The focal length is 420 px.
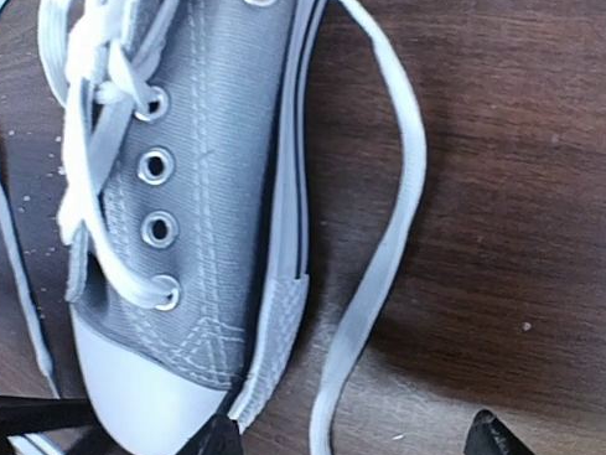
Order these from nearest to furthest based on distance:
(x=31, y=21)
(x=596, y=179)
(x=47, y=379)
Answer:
(x=596, y=179), (x=31, y=21), (x=47, y=379)

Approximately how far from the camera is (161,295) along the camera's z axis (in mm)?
100

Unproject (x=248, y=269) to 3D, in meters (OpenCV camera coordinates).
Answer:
(-0.014, 0.011, 0.106)

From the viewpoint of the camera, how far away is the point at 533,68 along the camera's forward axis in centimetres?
10.1

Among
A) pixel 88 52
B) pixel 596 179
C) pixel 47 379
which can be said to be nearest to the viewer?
pixel 88 52

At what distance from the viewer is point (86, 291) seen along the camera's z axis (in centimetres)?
11.8

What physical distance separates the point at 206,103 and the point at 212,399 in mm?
81

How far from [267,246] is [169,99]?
0.146ft

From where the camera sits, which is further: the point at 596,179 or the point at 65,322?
the point at 65,322

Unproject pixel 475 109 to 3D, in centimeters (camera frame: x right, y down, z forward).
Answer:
(4.9, -3.3, 10.9)

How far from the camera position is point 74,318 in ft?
0.404

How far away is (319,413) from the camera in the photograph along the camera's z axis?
0.460ft

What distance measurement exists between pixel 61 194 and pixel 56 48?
0.094m

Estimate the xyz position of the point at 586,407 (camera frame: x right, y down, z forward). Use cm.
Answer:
(8.9, 5.9, 10.4)

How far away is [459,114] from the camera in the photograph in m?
0.111

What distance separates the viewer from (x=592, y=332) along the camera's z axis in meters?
0.102

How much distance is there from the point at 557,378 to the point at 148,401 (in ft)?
0.409

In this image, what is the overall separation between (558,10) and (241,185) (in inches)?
4.05

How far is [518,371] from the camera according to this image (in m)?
0.112

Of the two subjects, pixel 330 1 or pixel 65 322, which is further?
pixel 65 322

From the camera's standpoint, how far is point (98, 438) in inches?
6.52

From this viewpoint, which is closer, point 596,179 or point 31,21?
point 596,179

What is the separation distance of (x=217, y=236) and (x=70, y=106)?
4.7cm
